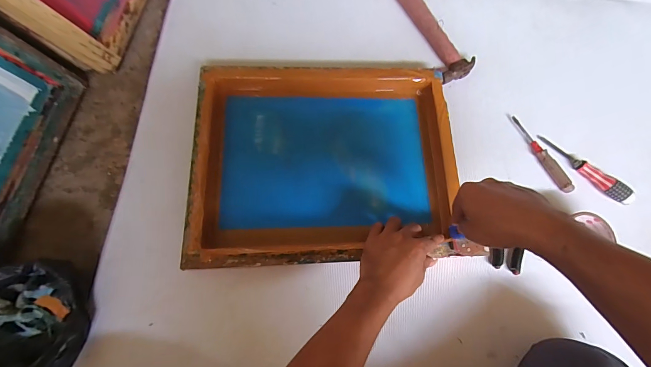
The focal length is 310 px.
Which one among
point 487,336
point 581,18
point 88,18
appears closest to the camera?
point 487,336

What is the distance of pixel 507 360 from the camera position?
49.0cm

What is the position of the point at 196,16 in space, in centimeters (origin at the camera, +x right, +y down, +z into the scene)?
(-25.2, -32.7, 62.0)

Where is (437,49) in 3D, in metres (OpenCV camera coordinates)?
(0.227, -0.270, 0.633)

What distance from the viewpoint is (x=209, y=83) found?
1.796 feet

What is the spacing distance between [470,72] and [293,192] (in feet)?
1.412

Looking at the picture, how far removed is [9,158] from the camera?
522 mm

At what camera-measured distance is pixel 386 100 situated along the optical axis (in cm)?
61.7

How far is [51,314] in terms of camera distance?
455 mm

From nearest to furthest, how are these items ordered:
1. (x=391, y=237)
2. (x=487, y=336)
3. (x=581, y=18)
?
(x=391, y=237) → (x=487, y=336) → (x=581, y=18)

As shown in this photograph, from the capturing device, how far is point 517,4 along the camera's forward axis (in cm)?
69.0

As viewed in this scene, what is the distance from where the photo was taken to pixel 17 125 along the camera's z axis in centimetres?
52.7

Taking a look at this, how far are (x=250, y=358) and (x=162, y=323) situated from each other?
0.143 m

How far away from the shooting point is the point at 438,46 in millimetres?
632

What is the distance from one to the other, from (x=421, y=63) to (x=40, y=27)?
0.646 m

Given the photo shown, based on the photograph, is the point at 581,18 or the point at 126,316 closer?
the point at 126,316

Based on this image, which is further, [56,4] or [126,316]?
[56,4]

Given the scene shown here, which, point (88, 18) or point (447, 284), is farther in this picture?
point (88, 18)

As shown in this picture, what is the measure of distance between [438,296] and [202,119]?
492 mm

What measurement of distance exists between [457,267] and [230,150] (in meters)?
0.438

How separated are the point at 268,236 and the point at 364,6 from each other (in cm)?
52.3

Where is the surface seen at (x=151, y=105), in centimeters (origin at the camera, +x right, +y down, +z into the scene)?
(-30.7, -13.8, 56.1)

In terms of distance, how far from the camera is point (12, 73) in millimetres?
505
